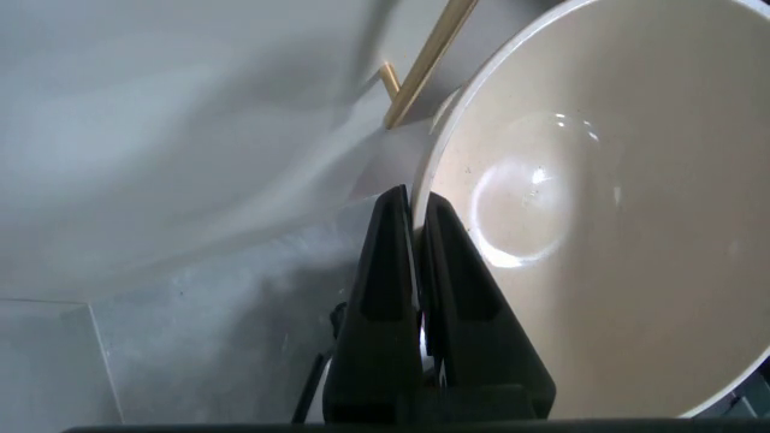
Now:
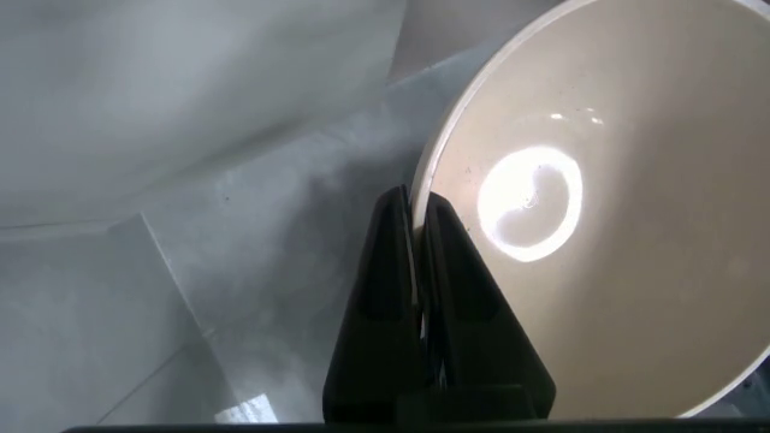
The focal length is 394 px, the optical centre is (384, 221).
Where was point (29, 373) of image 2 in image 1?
out of view
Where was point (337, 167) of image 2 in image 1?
[288, 271]
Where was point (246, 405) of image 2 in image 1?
out of view
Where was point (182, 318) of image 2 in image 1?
[112, 413]
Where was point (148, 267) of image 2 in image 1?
[92, 356]
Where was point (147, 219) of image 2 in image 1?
[97, 308]
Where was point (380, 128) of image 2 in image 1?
[329, 240]
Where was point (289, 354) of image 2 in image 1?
out of view
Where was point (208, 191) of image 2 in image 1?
[165, 285]
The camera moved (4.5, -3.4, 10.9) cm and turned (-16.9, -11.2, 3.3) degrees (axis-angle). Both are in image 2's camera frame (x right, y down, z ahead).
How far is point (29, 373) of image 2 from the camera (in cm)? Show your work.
Match in image 1: out of view, so can't triangulate
Depth ≈ 34.2 cm
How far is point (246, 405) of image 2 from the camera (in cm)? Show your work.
Match in image 1: out of view, so can't triangulate
Depth ≈ 69.0 cm
